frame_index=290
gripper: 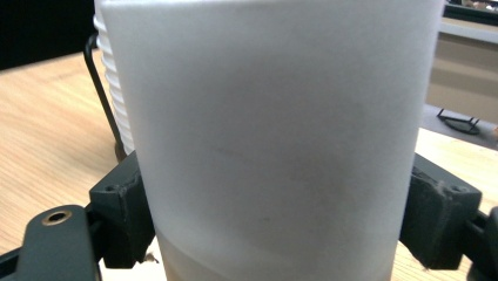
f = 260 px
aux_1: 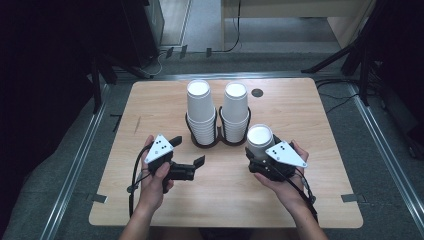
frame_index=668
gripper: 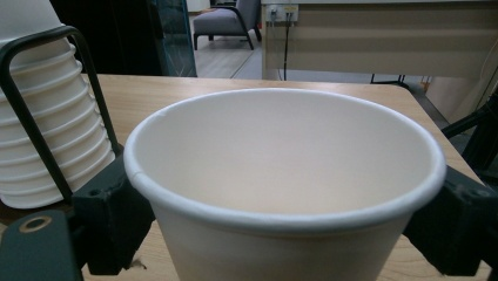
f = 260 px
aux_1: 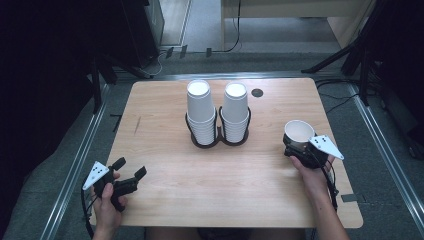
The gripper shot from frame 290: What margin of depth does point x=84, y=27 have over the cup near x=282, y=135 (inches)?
Approximately 30.0 in
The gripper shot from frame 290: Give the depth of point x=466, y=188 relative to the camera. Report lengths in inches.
Approximately 2.5 in
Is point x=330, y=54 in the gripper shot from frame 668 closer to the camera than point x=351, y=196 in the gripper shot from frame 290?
Nope
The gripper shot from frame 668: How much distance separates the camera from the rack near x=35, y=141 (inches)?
Approximately 6.3 in
